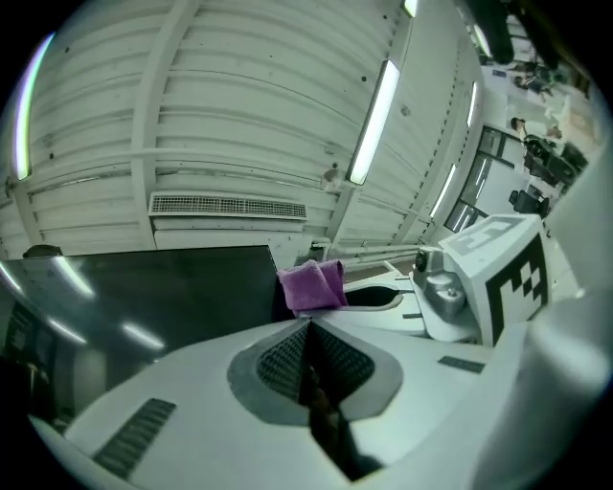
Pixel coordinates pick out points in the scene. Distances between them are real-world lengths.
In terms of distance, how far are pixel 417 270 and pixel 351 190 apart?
4.986 feet

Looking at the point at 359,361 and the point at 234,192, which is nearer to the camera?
the point at 359,361

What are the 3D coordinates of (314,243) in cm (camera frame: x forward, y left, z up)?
(144.5, -9.1, 3.4)

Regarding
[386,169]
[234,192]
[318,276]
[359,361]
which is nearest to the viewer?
[359,361]

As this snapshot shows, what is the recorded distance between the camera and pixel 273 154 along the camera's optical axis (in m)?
1.076

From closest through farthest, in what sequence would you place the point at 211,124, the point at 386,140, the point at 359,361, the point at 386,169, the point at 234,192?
the point at 359,361 → the point at 211,124 → the point at 234,192 → the point at 386,140 → the point at 386,169

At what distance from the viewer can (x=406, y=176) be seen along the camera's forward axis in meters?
1.922

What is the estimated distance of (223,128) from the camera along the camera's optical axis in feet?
2.629

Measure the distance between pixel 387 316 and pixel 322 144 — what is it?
4.904 feet

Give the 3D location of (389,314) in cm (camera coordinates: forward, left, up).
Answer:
(8.2, -5.5, -4.4)

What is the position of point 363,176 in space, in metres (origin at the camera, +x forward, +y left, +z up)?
(1.099, -0.488, 0.595)

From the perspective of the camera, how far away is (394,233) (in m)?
2.750

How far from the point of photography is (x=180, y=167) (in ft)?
2.624

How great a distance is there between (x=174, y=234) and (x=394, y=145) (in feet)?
8.231

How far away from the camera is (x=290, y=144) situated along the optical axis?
1.076 metres

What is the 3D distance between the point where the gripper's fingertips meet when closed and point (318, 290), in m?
0.019

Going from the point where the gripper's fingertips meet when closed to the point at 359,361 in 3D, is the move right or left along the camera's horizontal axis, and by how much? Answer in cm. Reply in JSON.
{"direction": "right", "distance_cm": 2.0}

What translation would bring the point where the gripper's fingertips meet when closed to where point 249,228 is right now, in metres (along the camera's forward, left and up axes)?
(0.990, 0.453, 0.202)

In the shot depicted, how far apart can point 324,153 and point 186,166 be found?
1.189 meters

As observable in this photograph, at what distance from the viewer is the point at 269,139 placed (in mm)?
989

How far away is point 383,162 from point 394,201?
0.798 metres

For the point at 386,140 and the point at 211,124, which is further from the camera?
the point at 386,140

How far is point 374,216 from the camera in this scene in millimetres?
2133

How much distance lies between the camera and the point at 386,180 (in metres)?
1.791

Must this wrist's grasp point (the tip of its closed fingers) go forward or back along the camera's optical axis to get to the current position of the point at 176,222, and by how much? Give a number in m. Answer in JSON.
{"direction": "forward", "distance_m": 0.692}

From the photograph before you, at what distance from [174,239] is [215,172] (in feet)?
1.947

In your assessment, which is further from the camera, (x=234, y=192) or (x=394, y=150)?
(x=394, y=150)
